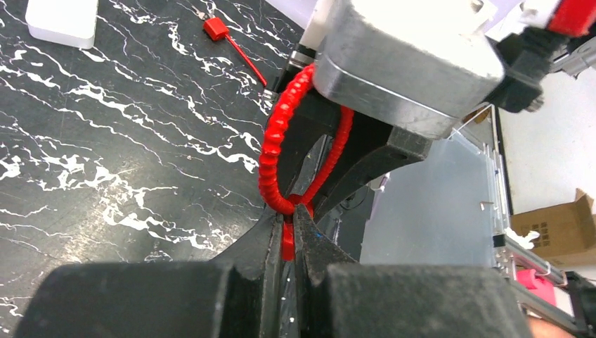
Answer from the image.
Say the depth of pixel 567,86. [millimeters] Roughly 2435 mm.
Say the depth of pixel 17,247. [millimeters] Roughly 302 mm.
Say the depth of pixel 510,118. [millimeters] Roughly 2784 mm.
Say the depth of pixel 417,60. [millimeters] Roughly 71 mm.
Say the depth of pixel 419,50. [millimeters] Roughly 69 mm.
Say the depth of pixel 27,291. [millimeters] Roughly 293 mm.
